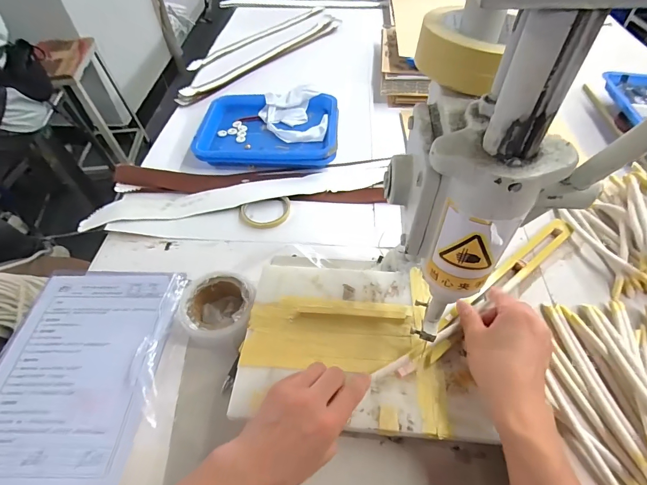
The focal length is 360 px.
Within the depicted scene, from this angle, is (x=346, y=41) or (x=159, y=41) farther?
(x=159, y=41)

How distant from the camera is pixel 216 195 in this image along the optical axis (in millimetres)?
675

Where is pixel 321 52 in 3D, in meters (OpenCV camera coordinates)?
(-0.007, -0.525, 1.001)

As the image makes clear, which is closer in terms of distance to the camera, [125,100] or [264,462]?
[264,462]

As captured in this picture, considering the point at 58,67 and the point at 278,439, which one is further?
the point at 58,67

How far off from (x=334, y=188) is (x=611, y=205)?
0.430 meters

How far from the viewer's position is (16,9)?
126.0 cm

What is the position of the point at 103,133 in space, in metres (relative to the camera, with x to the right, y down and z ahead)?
(-0.885, -0.439, 1.453)

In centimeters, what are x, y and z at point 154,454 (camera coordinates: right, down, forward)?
(-19.1, 23.9, 40.8)

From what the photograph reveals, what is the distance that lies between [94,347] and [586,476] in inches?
22.76

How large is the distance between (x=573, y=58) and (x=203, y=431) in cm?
47.1

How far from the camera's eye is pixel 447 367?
409 millimetres

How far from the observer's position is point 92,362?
1.552ft

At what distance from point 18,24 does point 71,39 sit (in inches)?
6.67

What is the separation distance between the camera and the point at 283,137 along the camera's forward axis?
73.4 centimetres

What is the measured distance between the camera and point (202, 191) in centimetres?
67.8

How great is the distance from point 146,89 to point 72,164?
2.411 ft

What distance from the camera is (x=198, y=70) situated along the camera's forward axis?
93.6cm

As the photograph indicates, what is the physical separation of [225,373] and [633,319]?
19.82 inches

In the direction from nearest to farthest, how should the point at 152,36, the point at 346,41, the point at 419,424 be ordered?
the point at 419,424, the point at 346,41, the point at 152,36

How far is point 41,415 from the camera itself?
43.5 centimetres

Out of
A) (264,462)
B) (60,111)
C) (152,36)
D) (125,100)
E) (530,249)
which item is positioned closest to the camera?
(264,462)

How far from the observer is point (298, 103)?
78.0 cm
